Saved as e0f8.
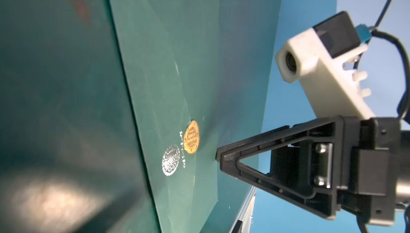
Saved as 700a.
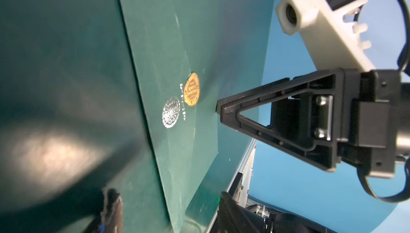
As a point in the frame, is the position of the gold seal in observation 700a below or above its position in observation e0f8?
above
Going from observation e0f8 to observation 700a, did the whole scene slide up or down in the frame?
up
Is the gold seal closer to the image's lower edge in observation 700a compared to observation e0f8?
no
